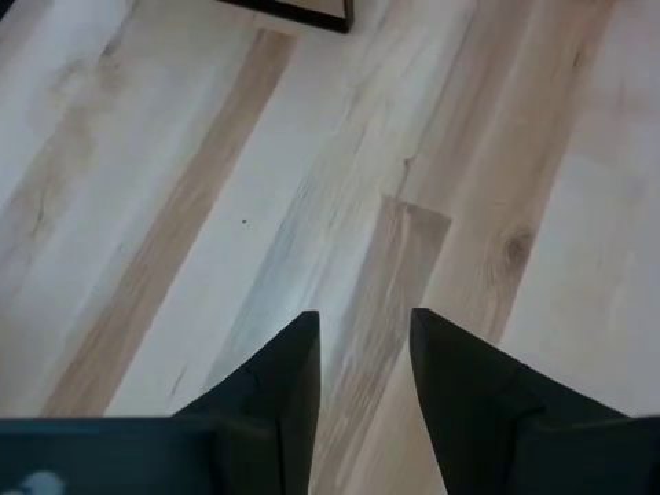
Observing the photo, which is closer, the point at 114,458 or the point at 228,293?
the point at 114,458

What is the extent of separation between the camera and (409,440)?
0.708 ft

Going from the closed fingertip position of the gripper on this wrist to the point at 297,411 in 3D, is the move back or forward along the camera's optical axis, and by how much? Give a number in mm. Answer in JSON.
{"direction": "back", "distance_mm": 40}

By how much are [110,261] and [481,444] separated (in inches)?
9.79

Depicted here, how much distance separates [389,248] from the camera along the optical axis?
24.6cm

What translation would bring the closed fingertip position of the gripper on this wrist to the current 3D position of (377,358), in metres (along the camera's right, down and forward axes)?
(0.016, 0.037, 0.119)

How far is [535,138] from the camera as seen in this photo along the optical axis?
25.5cm

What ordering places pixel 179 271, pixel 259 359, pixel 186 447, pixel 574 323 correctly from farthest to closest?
pixel 179 271 → pixel 574 323 → pixel 259 359 → pixel 186 447

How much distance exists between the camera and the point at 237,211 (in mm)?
263

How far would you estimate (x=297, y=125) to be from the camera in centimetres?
27.6

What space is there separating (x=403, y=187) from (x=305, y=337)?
0.597 ft

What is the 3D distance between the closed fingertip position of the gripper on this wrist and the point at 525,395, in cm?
5.0

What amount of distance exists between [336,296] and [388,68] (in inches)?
5.84

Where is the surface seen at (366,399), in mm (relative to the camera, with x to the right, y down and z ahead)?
(18, 76, 223)

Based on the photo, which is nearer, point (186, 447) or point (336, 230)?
point (186, 447)

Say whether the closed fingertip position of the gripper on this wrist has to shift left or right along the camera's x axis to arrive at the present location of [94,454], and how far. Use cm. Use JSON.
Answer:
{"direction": "left", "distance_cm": 2.7}

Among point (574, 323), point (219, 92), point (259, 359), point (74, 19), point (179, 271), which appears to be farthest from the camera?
point (74, 19)

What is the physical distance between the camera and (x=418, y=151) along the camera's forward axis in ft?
0.856

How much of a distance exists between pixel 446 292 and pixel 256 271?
0.341ft

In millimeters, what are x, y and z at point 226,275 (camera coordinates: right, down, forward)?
(-59, 16, 252)

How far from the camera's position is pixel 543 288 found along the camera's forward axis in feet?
0.755

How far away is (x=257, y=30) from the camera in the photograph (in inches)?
11.87

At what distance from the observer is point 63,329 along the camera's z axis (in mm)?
253

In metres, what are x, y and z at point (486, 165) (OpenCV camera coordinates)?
(0.088, -0.046, 0.254)

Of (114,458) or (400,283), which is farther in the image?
(400,283)

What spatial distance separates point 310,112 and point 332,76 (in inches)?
1.14

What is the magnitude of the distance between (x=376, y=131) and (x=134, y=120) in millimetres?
159
